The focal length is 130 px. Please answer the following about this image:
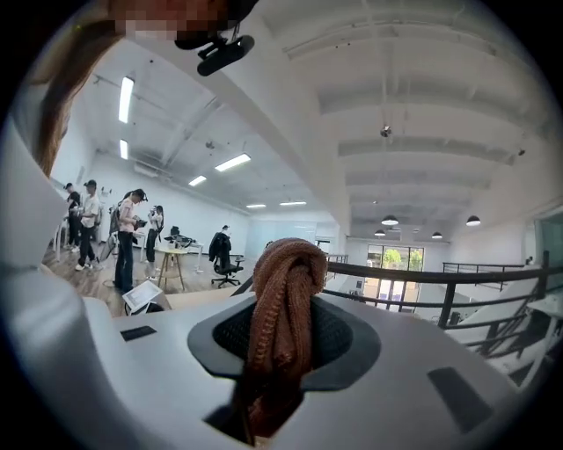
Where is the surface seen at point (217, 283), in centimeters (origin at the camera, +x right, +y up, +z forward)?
(-169.7, -140.2, 300.8)

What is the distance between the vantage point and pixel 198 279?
2955 mm

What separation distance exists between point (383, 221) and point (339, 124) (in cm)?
284.9

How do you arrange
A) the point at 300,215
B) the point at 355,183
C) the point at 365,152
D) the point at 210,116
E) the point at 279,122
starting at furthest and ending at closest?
the point at 300,215
the point at 355,183
the point at 365,152
the point at 210,116
the point at 279,122

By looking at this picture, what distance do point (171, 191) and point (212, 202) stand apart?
7.075 feet

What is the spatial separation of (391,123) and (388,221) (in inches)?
102.45

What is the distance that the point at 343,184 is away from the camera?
13.937 feet

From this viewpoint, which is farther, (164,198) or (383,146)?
(164,198)

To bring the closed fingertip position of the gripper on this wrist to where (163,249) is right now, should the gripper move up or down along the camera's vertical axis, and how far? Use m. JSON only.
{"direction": "down", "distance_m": 0.320}

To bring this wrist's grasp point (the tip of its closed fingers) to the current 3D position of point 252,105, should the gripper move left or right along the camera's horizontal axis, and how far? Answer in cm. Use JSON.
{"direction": "left", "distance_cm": 26.3}

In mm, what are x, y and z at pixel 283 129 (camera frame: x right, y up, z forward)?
(-17, 1017, 1201)

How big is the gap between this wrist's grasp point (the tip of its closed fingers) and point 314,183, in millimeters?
2230

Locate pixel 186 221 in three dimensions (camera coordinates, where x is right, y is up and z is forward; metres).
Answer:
(-4.722, 0.321, 5.570)

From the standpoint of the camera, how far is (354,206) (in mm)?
5411

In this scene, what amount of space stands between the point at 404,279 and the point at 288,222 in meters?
5.927

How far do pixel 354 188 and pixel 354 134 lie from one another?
223.4 cm

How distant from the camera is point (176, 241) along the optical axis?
3.253m

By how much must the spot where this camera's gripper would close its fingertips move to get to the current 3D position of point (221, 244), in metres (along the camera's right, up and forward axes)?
(-1.355, -0.311, 2.563)

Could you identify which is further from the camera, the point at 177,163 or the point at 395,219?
the point at 177,163

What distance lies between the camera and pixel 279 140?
126.6cm

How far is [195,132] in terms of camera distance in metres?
2.688

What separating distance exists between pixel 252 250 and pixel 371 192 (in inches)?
240.46

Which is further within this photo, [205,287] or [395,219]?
[395,219]

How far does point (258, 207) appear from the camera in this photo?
23.367 feet

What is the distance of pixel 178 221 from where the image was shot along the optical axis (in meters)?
5.241

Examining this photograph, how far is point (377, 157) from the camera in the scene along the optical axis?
9.257ft

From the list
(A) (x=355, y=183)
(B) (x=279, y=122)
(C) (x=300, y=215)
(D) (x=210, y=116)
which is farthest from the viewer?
(C) (x=300, y=215)
